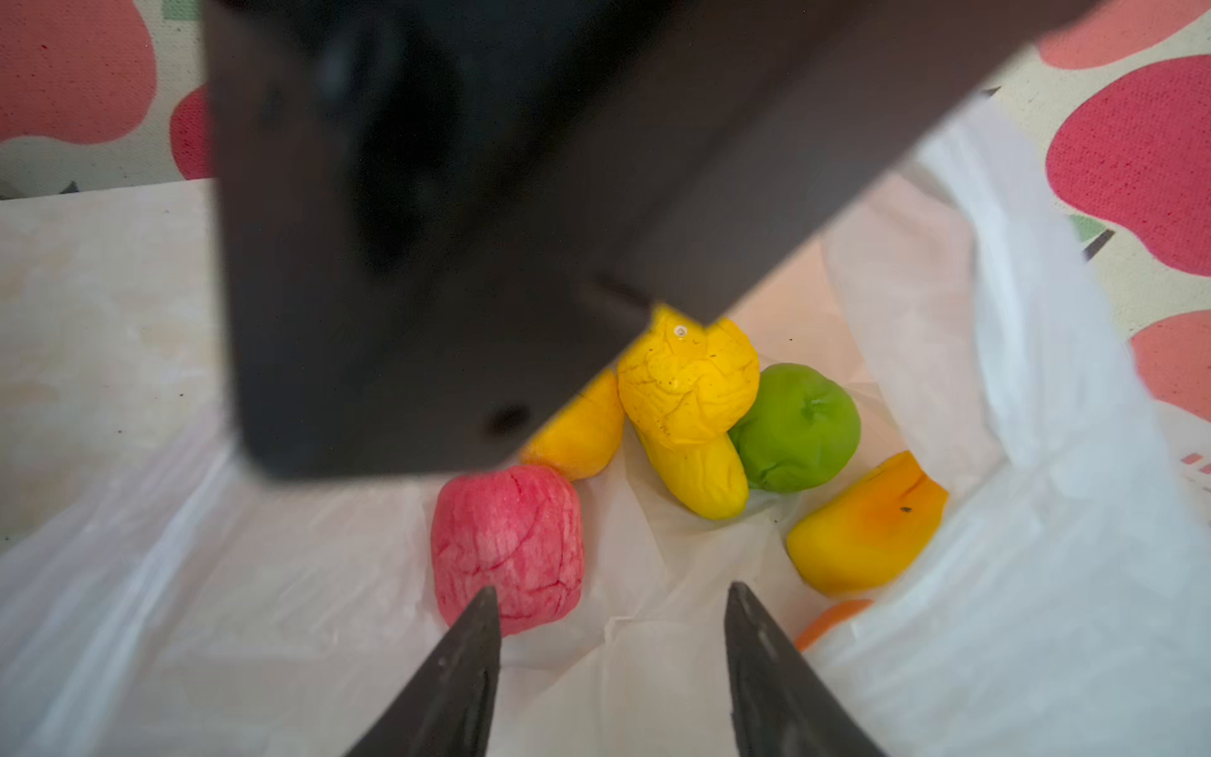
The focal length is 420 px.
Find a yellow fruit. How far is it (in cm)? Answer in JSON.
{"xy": [687, 371], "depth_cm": 19.0}
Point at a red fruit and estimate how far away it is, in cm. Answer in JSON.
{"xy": [1112, 159], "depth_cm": 38.5}
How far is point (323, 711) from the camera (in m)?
0.168
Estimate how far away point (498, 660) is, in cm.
9.2
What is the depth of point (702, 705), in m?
0.198
